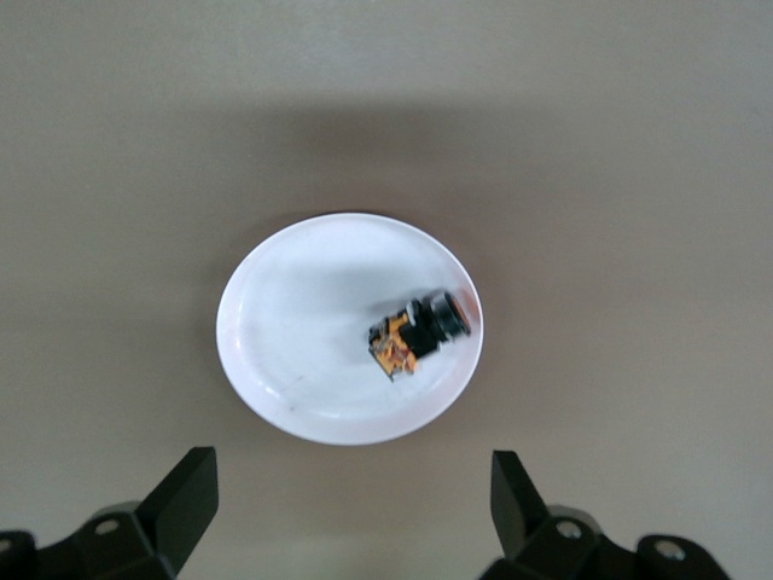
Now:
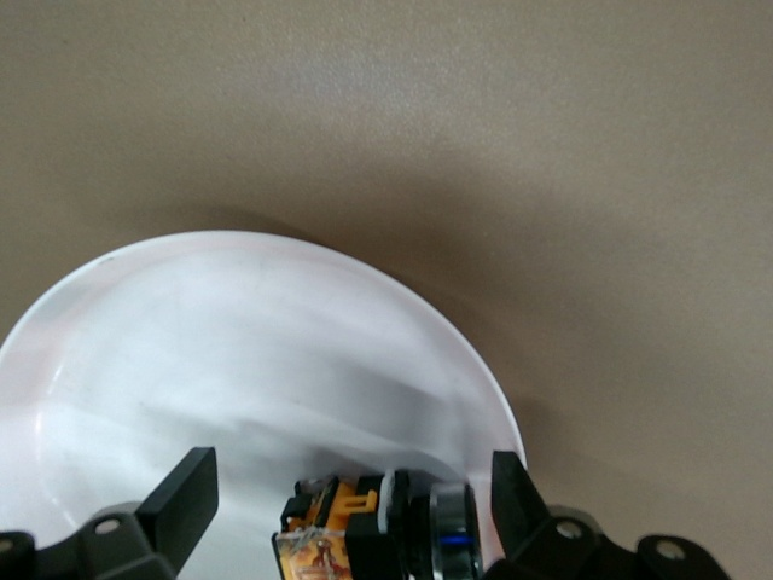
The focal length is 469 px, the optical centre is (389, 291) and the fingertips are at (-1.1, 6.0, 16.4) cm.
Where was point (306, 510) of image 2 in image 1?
[378, 335]
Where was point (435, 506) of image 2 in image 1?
[434, 308]
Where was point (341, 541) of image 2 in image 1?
[399, 337]
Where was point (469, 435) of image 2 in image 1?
[437, 270]
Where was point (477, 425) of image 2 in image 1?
[439, 265]
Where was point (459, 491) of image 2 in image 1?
[442, 297]
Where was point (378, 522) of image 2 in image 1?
[411, 322]
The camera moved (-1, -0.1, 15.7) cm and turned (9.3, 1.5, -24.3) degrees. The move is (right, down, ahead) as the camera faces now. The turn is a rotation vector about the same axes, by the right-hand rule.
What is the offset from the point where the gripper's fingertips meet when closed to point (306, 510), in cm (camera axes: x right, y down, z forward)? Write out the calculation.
Match in image 1: (378, 335)
Lens distortion: small
Without the rotation = (378, 335) rotated by (-9.3, -1.5, 24.3) degrees = (332, 400)
Disparity in y = 400 − 510 = -110 px
Pixels from centre = 400 − 291 = 109 px
Depth = (focal length × move down − pixels from centre × move ahead) / disparity = (469 × (-0.1) − 109 × 15.7) / (-110) = (-46.9 − 1711.3) / (-110) = -1758.2 / (-110) = 16.0 cm
Right of the camera = (x − centre x) × depth / focal length = (306 − 389) × 16.0 / 469 = -2.8 cm
Down from the camera = (y − centre y) × depth / focal length = (510 − 291) × 16.0 / 469 = 7.5 cm
Offset = (right, down, depth) − fingertips = (-2.8, 7.5, 16.0) − (-1.1, 6.0, 16.4) = (-1.7, 1.5, -0.4) cm
If I closed now, would that point be between the fingertips? maybe
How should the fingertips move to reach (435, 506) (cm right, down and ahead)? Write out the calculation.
Match in image 1: (434, 308)
Lens distortion: small
Without the rotation = (434, 308) rotated by (-9.3, -1.5, 24.3) degrees = (395, 398)
Disparity in y = 398 − 506 = -108 px
Pixels from centre = 398 − 291 = 107 px
Depth = (focal length × move down − pixels from centre × move ahead) / disparity = (469 × (-0.1) − 107 × 15.7) / (-108) = (-46.9 − 1679.9) / (-108) = -1726.8 / (-108) = 16.0 cm
Right of the camera = (x − centre x) × depth / focal length = (435 − 389) × 16.0 / 469 = 1.6 cm
Down from the camera = (y − centre y) × depth / focal length = (506 − 291) × 16.0 / 469 = 7.3 cm
Offset = (right, down, depth) − fingertips = (1.6, 7.3, 16.0) − (-1.1, 6.0, 16.4) = (2.7, 1.3, -0.4) cm
If I closed now, would that point be between the fingertips? maybe
